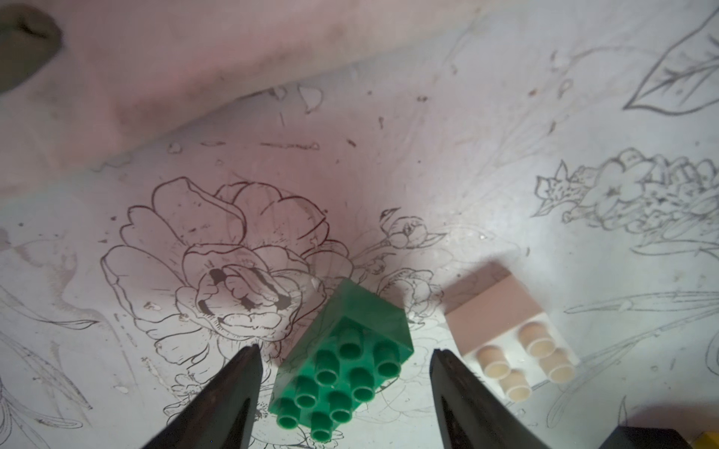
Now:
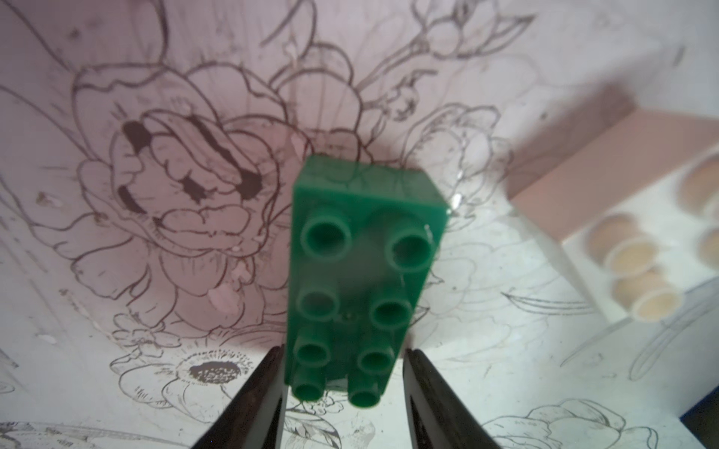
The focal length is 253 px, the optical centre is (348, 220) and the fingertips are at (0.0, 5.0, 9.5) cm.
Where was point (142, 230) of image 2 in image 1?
[209, 324]
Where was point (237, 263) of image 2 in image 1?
[269, 345]
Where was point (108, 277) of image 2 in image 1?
[178, 350]
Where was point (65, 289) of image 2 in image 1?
[146, 357]
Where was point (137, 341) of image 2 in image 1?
[189, 393]
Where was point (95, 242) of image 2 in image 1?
[175, 330]
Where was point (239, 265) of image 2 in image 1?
[270, 346]
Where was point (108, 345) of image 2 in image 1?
[166, 395]
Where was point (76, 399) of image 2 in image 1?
[129, 434]
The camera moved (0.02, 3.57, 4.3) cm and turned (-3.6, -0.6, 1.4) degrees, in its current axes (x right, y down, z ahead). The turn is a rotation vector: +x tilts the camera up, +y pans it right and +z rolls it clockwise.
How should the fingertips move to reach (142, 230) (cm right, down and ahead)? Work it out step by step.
In image 1: (209, 324)
Lens distortion: small, but non-square pixels can throw off triangulation
Depth ≈ 7.5 cm
Right of the camera = (x - centre x) · depth / focal length = (142 - 348) · 7.5 / 253 = -6.1 cm
Down from the camera = (y - centre y) · depth / focal length = (230 - 220) · 7.5 / 253 = 0.3 cm
From the fingertips = (right, down, depth) - fingertips = (-6.1, 0.3, 7.5) - (0.0, 5.0, 9.5) = (-6.1, -4.7, -2.0) cm
If I closed now, would that point be between the fingertips? no
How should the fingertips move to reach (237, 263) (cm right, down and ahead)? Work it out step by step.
In image 1: (269, 345)
Lens distortion: small, but non-square pixels can throw off triangulation
Depth ≈ 8.0 cm
Right of the camera = (x - centre x) · depth / focal length = (237 - 348) · 8.0 / 253 = -3.5 cm
Down from the camera = (y - centre y) · depth / focal length = (263 - 220) · 8.0 / 253 = 1.4 cm
From the fingertips = (right, down, depth) - fingertips = (-3.5, 1.4, 8.0) - (0.0, 5.0, 9.5) = (-3.5, -3.6, -1.5) cm
If I closed now, would that point be between the fingertips? no
